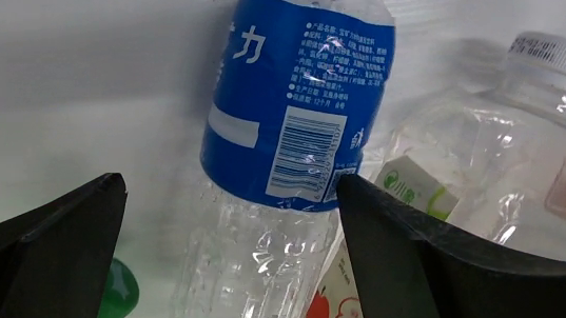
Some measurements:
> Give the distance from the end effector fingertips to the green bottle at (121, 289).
~8.2 cm
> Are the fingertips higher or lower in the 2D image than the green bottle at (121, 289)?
higher
